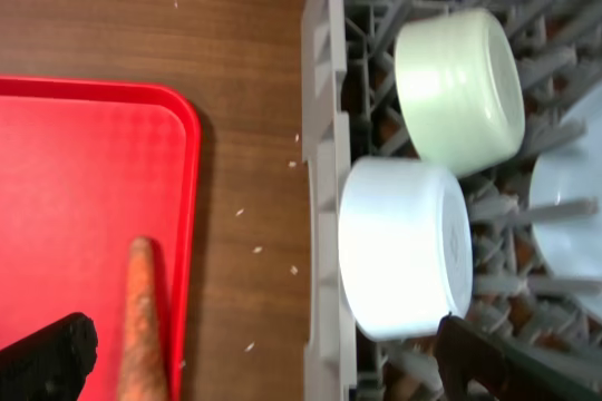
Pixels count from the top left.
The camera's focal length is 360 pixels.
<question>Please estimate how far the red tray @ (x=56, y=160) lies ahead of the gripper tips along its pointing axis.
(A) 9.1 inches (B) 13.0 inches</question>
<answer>A</answer>
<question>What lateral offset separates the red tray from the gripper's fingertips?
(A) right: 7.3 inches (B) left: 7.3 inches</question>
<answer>B</answer>
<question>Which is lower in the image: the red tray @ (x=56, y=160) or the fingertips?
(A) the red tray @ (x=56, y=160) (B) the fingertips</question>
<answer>B</answer>
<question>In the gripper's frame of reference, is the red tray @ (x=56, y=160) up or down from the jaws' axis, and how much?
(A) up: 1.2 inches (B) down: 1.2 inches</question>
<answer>B</answer>
